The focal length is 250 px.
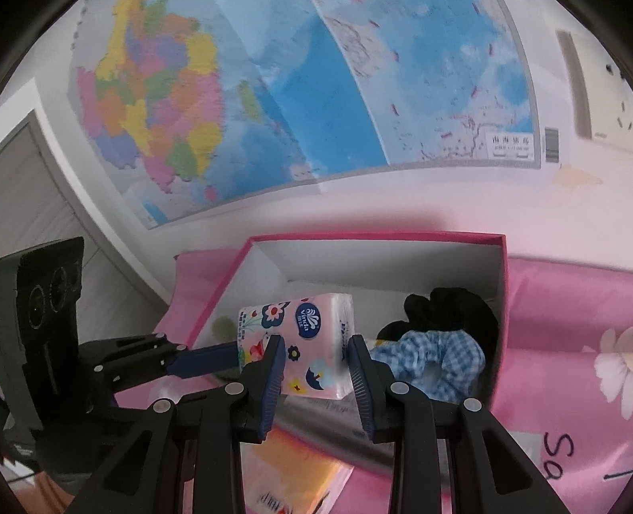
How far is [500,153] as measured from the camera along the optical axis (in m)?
0.134

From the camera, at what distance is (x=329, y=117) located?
7.31 inches

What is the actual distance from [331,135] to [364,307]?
0.183 meters

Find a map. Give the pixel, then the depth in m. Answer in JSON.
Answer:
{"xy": [316, 98], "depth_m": 0.177}

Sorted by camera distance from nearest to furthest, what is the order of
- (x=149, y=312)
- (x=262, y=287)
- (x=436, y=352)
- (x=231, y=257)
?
(x=436, y=352)
(x=262, y=287)
(x=231, y=257)
(x=149, y=312)

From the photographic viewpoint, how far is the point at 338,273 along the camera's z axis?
11.20 inches

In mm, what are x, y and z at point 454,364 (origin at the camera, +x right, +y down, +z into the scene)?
(84, 64, 122)

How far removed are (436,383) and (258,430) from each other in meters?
0.115

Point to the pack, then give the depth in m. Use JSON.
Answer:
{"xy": [308, 318], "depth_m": 0.120}

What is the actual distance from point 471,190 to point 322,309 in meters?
0.159

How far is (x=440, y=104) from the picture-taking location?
0.135 m

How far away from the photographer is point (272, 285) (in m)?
0.339

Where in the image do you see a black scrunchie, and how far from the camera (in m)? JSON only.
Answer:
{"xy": [447, 310], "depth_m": 0.180}

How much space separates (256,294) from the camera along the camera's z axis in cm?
31.6

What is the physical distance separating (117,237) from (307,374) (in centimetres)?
149.2

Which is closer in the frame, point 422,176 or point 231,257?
point 422,176

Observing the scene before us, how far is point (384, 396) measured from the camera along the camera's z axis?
0.070 meters

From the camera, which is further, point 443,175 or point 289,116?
point 289,116

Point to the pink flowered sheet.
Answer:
(575,358)

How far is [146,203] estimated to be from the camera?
508mm

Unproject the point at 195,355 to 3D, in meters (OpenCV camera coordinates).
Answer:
(-0.077, 0.061, 0.133)

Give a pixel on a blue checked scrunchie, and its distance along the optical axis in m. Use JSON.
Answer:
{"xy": [439, 358], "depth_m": 0.139}
